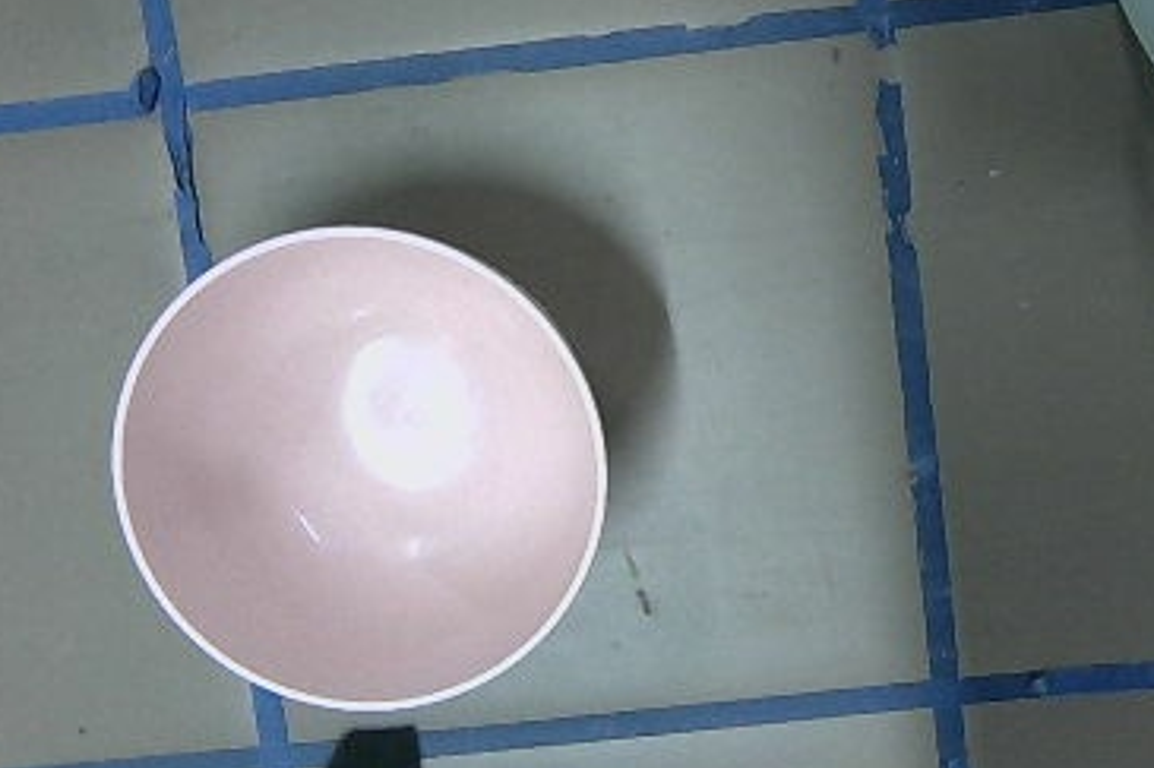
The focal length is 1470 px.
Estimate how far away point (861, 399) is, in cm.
50.3
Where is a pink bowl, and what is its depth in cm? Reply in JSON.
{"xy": [362, 478], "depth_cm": 50.5}
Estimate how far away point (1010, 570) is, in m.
0.510
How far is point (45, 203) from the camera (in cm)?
50.2
